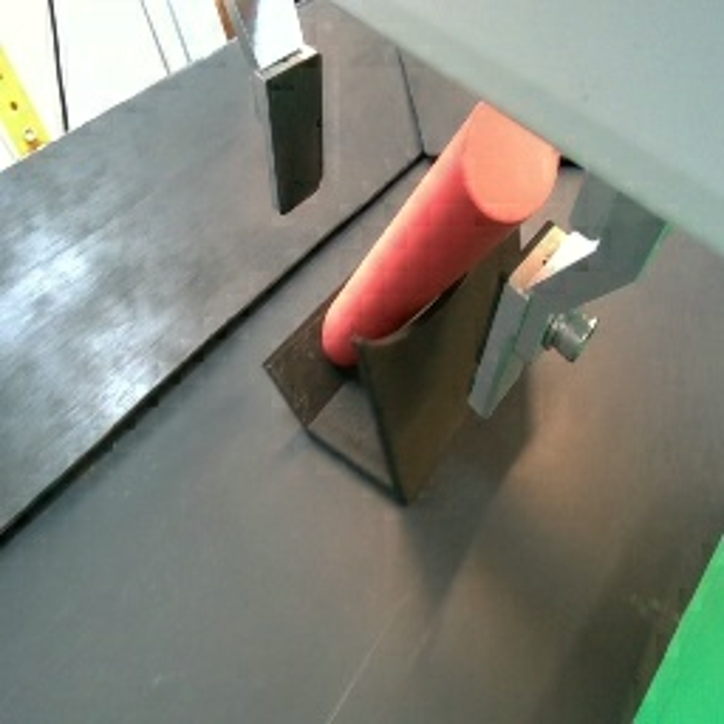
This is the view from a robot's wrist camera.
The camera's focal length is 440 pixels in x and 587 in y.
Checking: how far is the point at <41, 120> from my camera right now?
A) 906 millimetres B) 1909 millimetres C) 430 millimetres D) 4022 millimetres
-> C
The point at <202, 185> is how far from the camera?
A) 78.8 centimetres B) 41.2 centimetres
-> B
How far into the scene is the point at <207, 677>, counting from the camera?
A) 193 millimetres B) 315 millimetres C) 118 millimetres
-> A
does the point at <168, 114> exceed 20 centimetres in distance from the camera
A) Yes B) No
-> A
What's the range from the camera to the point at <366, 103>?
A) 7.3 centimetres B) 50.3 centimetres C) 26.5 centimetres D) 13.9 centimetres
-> B
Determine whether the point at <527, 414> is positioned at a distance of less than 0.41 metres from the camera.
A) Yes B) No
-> A
